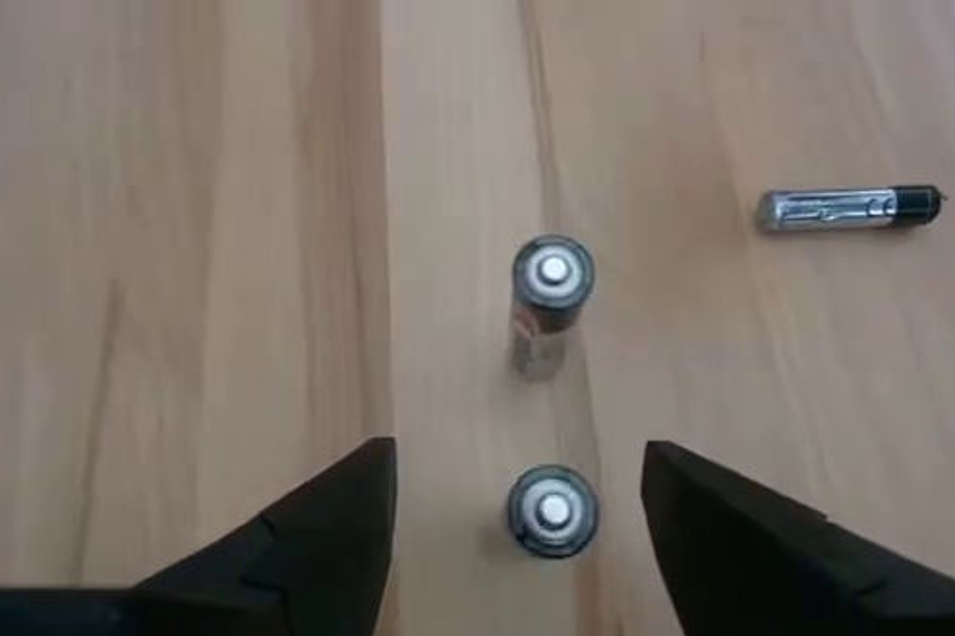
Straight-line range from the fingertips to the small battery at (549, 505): 0.7 inches.
